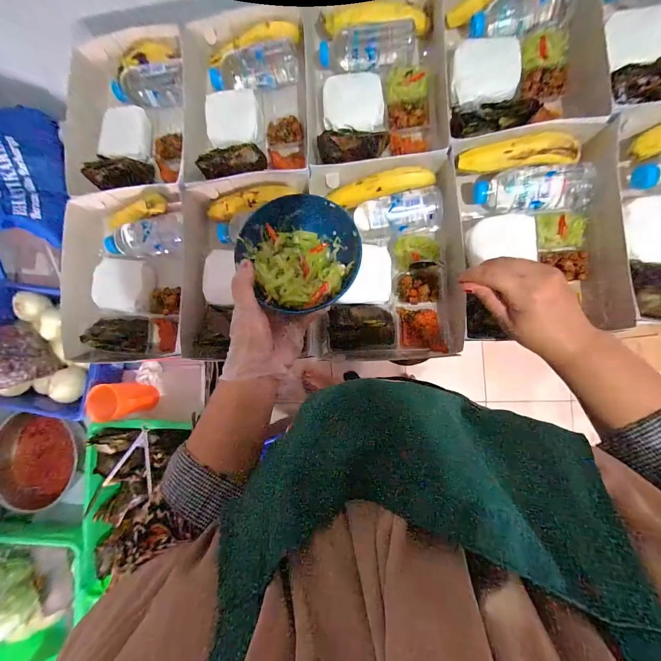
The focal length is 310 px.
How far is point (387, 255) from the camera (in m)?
0.443
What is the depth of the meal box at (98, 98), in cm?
54.7
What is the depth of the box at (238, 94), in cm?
51.8
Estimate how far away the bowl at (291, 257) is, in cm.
36.3
